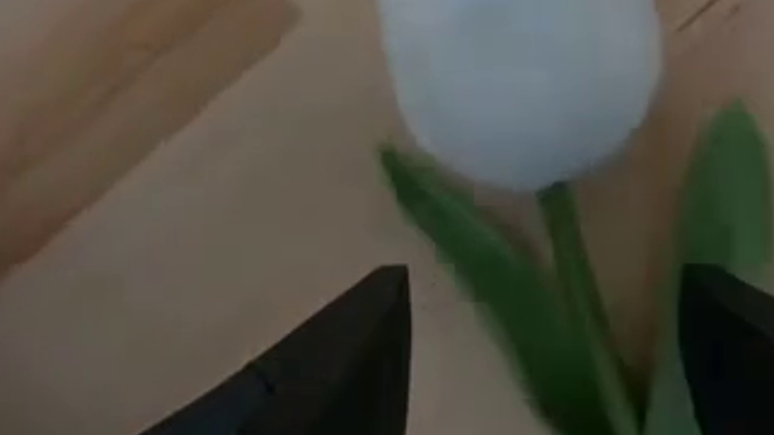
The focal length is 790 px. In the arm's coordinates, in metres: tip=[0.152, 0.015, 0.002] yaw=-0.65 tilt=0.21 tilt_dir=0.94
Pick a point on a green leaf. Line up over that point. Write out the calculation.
Green leaf: pixel (499, 274)
Going straight down, the gripper lands at: (545, 276)
Gap right in the image ~ -0.007 m
Gap up in the image ~ 0.001 m
Image right, in the arm's axes = (cos(yaw), sin(yaw)) = (cos(-0.65), sin(-0.65)) = (0.796, -0.605)
Image up, in the arm's axes = (-sin(yaw), cos(yaw)) = (0.605, 0.796)
Move = gap right * image right + gap up * image up = -0.007 * (0.796, -0.605) + 0.001 * (0.605, 0.796) = (-0.005, 0.005) m
Target = tip + move = (0.152, 0.015) + (-0.005, 0.005) = (0.147, 0.020) m
Length of the move = sqrt((-0.005)**2 + 0.005**2) = 0.007 m
Lined up already (within 0.02 m)? 0.007 < 0.02, so yes
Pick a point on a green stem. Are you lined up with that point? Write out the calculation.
Green stem: pixel (557, 204)
Going straight down, the gripper lands at: (545, 276)
Gap right in the image ~ 0.002 m
Gap up in the image ~ 0.011 m
Image right, in the arm's axes = (cos(yaw), sin(yaw)) = (cos(-0.65), sin(-0.65)) = (0.796, -0.605)
Image up, in the arm's axes = (-sin(yaw), cos(yaw)) = (0.605, 0.796)
Move = gap right * image right + gap up * image up = 0.002 * (0.796, -0.605) + 0.011 * (0.605, 0.796) = (0.008, 0.008) m
Target = tip + move = (0.152, 0.015) + (0.008, 0.008) = (0.160, 0.023) m
Length of the move = sqrt(0.008**2 + 0.008**2) = 0.011 m
Lined up (within 0.02 m)? 0.011 < 0.02, so yes
